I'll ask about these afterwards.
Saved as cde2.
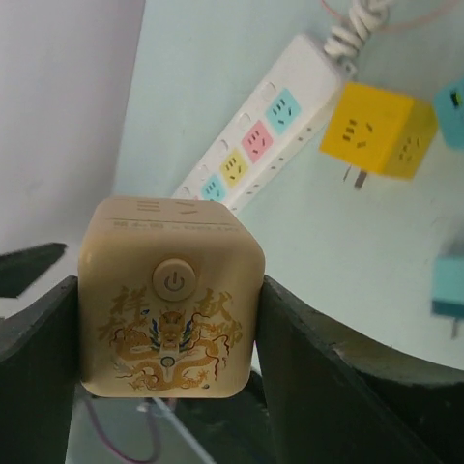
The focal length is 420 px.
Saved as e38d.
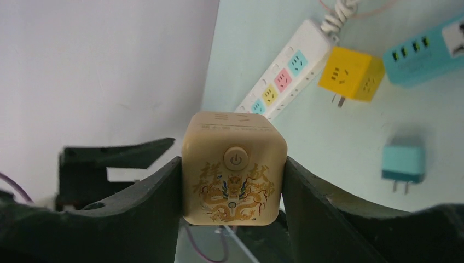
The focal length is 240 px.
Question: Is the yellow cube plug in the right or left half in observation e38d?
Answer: right

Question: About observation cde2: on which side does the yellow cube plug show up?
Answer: right

